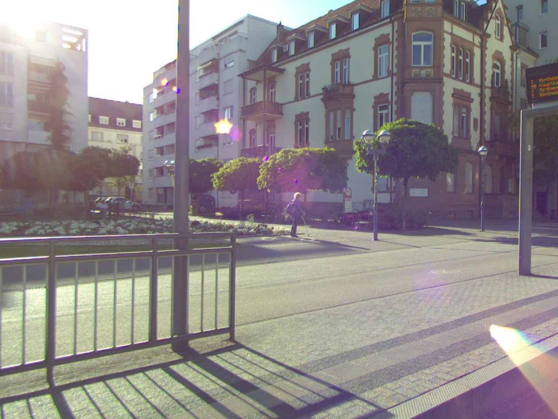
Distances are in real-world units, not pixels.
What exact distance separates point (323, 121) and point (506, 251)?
85.2 ft

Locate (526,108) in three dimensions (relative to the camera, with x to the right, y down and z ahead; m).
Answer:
(4.29, -1.69, 7.29)

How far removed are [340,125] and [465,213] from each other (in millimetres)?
11037

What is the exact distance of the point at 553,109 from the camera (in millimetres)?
7097

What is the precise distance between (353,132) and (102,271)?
26114 mm

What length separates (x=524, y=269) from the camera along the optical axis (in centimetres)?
741

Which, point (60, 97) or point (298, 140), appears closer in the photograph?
point (298, 140)

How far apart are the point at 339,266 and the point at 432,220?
18408 mm

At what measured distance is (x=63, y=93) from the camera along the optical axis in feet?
157

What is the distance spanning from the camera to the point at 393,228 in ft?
69.6

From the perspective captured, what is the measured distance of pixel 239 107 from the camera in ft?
156

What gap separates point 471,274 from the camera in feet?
23.9

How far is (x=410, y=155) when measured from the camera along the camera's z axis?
18.9 meters

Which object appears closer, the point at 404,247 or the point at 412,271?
the point at 412,271

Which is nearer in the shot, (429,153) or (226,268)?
(226,268)

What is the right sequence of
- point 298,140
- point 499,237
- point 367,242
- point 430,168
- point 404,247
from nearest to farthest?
point 404,247 < point 367,242 < point 499,237 < point 430,168 < point 298,140

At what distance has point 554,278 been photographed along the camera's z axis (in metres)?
6.65

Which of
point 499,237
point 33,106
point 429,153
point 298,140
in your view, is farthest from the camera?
point 33,106

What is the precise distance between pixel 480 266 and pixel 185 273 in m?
5.86

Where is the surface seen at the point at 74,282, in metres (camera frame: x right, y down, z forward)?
(-3.68, 1.26, 8.58)

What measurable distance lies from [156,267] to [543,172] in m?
30.8

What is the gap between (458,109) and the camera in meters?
30.2

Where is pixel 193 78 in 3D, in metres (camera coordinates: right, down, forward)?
(-0.72, -1.07, 3.86)
